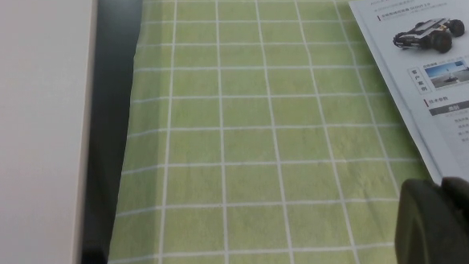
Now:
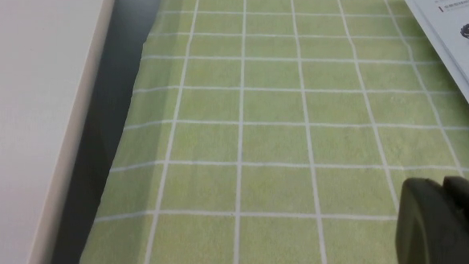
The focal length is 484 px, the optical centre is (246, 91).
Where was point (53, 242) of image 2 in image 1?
[84, 233]
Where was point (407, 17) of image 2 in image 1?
[352, 21]
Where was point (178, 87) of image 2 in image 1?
[168, 97]
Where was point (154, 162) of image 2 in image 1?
[157, 166]
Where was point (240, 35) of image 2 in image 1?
[215, 44]
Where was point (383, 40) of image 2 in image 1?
[333, 46]
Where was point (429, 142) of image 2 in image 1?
[365, 138]
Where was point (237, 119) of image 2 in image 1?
[218, 125]
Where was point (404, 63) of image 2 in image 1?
[349, 68]
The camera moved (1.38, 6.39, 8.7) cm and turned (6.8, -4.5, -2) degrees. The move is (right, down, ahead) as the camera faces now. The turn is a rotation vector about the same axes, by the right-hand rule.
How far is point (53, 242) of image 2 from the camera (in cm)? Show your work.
Match in image 1: (84, 233)
Lens distortion: small
Corrected for the turn = (84, 233) rotated by (-6.8, 4.5, 2) degrees = (114, 288)
Parallax in x = 114 - 53 = 61 px
Pixels from centre = 114 - 246 = -132 px
Depth = (focal length * move right - pixels from centre * move ahead) / parallax = (484 * 1.38 - (-132) * 8.7) / 61 = (667.92 - (-1148.4)) / 61 = 1816.32 / 61 = 29.8 cm
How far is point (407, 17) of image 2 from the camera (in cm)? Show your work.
Match in image 1: (352, 21)
Lens distortion: small
Corrected for the turn = (352, 21) rotated by (-6.8, 4.5, 2) degrees = (393, 83)
Parallax in y = 83 - 17 = 66 px
Pixels from centre = 83 - 91 = -8 px
Depth = (focal length * move down - pixels from centre * move ahead) / parallax = (484 * 6.39 - (-8) * 8.7) / 66 = (3092.76 - (-69.6)) / 66 = 3162.36 / 66 = 47.9 cm
